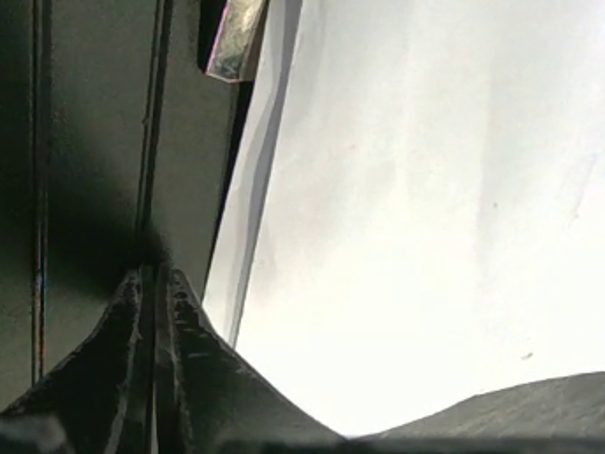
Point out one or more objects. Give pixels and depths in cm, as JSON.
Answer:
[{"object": "metal spine clip", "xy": [250, 16], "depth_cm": 12.0}]

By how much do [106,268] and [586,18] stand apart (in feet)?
0.36

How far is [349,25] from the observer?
135 millimetres

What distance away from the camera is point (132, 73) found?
0.388 feet

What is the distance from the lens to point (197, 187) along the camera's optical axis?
5.47 inches

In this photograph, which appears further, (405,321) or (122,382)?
(405,321)

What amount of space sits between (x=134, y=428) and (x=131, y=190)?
6.4 cm

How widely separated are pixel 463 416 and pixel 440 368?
0.103 feet

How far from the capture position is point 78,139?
120 mm

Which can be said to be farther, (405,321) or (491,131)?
(405,321)

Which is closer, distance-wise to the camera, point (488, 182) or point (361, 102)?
point (361, 102)

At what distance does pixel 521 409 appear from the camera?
25.6 centimetres

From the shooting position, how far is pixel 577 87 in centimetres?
17.5

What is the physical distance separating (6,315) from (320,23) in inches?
3.02

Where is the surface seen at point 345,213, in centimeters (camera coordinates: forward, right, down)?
(16.3, 0.8, -0.3)

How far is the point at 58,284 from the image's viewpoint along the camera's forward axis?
13.6cm

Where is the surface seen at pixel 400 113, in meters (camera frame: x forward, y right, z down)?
(0.153, 0.018, -0.022)

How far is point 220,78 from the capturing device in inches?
5.01
